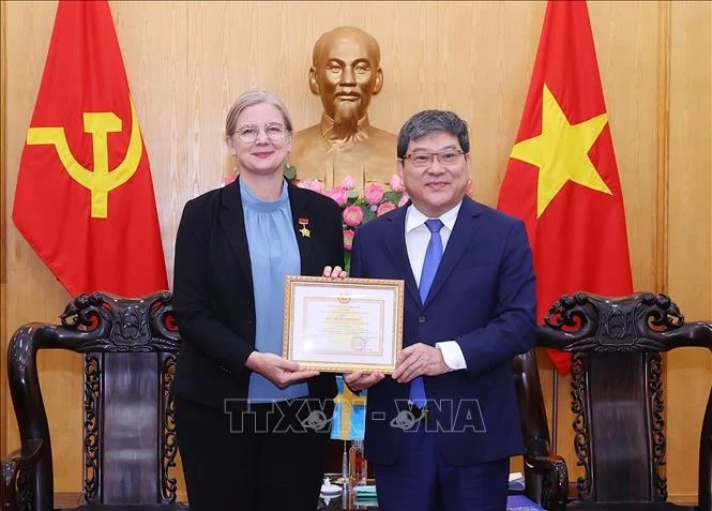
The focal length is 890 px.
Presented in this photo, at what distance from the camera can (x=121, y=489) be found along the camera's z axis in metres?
2.57

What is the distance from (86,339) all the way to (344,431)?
31.4 inches

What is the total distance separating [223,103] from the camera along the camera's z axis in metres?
4.18

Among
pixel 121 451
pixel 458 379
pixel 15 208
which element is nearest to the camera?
pixel 458 379

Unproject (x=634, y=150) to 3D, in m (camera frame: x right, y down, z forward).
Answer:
(1.32, -0.50, 4.21)

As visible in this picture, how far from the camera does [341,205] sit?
130 inches

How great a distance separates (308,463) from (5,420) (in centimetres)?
254

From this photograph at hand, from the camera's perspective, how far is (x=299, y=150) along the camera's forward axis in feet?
12.7

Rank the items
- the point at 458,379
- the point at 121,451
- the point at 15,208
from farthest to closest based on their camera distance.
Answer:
the point at 15,208 > the point at 121,451 > the point at 458,379

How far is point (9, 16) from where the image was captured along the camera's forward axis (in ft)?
13.3

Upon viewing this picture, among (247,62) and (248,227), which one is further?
(247,62)

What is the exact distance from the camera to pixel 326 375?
221 cm

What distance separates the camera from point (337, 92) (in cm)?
376

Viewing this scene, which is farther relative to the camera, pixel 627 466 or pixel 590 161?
pixel 590 161

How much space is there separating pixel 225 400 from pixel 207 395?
5 cm

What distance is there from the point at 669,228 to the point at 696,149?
0.39 meters

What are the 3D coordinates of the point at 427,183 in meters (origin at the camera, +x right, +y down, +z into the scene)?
(0.17, -0.17, 2.05)

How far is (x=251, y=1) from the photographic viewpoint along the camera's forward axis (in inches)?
163

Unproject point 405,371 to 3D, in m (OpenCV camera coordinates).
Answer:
(0.11, 0.25, 1.96)

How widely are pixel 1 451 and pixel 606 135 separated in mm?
3134

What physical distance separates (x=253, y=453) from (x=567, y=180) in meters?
2.29

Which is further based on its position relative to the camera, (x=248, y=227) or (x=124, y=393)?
(x=124, y=393)

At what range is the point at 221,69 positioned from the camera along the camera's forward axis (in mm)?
4168
